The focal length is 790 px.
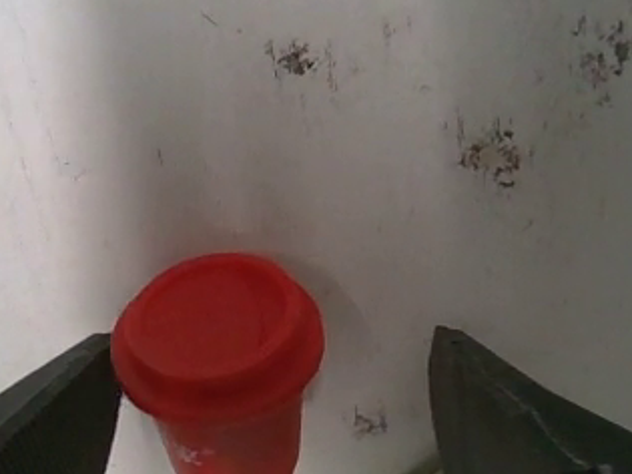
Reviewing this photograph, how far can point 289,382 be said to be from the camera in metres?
0.122

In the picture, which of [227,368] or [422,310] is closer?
[227,368]

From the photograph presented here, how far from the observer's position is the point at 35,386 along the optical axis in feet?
0.362

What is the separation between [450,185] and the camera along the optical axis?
0.479ft

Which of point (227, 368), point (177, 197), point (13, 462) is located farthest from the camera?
point (177, 197)

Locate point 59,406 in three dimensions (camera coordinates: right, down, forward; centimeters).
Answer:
(-3.6, 2.3, 10.7)

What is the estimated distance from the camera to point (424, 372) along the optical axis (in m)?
0.165

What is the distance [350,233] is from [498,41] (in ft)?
0.139

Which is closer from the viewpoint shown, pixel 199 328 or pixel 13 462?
pixel 13 462

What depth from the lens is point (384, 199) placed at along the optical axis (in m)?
0.145

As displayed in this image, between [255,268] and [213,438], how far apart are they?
29mm

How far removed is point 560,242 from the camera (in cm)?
15.6

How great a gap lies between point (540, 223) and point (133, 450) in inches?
3.77

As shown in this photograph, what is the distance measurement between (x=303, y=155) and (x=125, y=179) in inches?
1.24

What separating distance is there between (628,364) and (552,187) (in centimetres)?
5.0

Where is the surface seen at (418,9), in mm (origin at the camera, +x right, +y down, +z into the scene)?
(16, -37, 130)

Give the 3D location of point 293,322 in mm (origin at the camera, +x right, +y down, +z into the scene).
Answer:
(-4, 13, 123)

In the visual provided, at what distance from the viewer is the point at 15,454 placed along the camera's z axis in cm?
8.9

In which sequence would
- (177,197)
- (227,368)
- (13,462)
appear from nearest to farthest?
1. (13,462)
2. (227,368)
3. (177,197)

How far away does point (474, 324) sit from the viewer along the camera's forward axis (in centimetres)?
16.2

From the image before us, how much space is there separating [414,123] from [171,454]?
0.235 ft

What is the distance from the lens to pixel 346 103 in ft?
0.445

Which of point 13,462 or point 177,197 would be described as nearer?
point 13,462
